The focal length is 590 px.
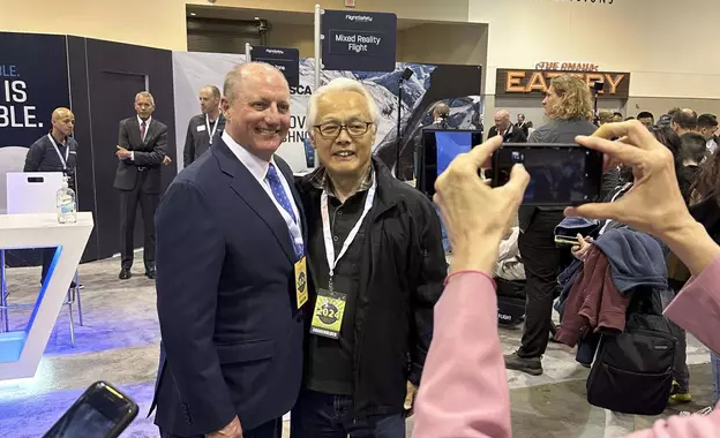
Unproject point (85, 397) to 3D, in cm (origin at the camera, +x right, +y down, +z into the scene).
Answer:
(-50, 32, 108)

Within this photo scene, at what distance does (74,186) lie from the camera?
19.6ft

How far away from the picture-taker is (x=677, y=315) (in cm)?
82

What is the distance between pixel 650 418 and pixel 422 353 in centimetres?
199

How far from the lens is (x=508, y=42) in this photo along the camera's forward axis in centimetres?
1181

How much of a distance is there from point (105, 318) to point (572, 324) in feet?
11.5

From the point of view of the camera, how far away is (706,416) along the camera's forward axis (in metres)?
0.56

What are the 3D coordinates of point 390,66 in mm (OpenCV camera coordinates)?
(240, -1197, 4621)

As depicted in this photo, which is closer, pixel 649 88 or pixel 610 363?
pixel 610 363

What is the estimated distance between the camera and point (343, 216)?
1.74 meters

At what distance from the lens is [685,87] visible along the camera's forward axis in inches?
503

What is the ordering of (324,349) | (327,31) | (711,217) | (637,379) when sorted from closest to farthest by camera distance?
(324,349)
(711,217)
(637,379)
(327,31)

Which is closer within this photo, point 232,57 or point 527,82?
point 232,57

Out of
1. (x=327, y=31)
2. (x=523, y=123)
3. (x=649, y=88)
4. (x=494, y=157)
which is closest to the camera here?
(x=494, y=157)

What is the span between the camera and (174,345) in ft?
4.64

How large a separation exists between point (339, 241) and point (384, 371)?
388mm

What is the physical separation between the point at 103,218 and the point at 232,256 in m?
5.70

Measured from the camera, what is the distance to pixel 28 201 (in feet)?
13.6

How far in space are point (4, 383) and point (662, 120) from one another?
5.68m

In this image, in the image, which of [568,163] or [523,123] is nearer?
[568,163]

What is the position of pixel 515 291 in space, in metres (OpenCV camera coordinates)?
(1.12, 0.52, 4.28)

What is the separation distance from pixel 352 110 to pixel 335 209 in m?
0.30

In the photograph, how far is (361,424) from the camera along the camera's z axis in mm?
1658
